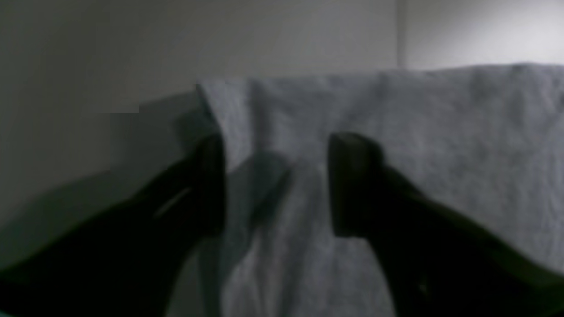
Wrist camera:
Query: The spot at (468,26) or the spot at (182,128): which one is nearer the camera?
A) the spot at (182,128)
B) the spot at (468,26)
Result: A
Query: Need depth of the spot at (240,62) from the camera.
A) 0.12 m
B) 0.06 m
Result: A
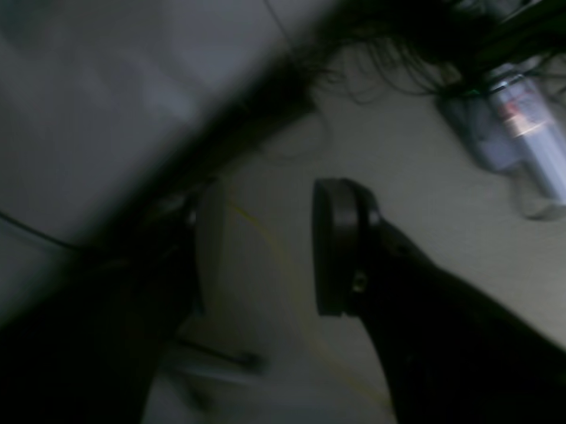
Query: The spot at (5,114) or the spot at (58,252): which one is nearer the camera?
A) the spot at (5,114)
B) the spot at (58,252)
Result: A
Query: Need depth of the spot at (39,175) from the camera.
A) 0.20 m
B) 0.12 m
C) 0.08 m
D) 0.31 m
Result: A
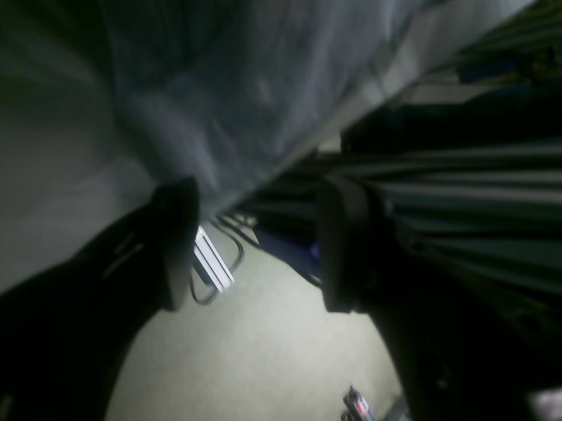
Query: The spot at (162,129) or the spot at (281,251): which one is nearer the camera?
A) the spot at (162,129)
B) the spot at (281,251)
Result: A
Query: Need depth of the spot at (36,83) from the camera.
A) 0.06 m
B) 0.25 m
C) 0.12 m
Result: C
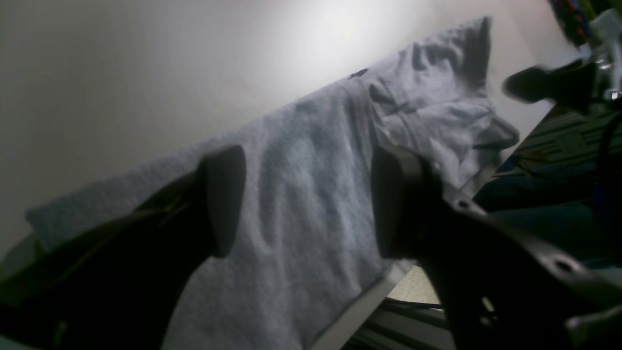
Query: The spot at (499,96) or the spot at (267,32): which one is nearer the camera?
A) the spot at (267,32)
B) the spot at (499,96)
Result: A
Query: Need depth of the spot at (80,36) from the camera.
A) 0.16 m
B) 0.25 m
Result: A
